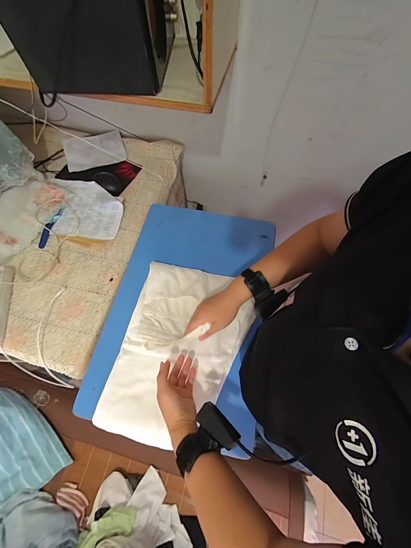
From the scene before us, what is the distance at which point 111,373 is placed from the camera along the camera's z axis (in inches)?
20.24

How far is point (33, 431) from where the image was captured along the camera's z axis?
744 mm

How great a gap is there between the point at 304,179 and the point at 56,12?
31.12 inches

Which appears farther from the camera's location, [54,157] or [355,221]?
[54,157]

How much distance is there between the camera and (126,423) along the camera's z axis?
48.2cm

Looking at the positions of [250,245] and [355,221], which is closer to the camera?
[355,221]

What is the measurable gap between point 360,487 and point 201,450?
241mm

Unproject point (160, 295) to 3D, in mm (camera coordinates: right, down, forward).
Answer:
(-110, 52, 562)

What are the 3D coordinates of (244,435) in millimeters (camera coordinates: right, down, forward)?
(81, 333, 468)

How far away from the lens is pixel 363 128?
0.693 m

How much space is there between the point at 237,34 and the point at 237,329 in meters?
0.792

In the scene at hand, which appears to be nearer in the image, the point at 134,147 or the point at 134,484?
the point at 134,484

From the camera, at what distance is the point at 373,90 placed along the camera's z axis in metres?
0.613

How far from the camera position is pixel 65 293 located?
0.635 m

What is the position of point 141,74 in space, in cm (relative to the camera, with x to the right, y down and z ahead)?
(-12.4, -38.7, 44.2)

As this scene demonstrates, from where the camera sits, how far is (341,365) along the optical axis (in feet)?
0.630

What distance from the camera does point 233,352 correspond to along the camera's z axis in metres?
0.542

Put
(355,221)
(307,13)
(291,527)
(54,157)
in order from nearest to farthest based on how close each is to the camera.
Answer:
(355,221), (307,13), (291,527), (54,157)

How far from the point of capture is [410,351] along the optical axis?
171 millimetres

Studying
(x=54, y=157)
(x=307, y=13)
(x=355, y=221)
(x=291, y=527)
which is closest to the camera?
(x=355, y=221)

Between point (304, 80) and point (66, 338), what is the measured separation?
0.928 meters

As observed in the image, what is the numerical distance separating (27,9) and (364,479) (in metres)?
0.713

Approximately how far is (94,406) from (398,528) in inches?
20.59
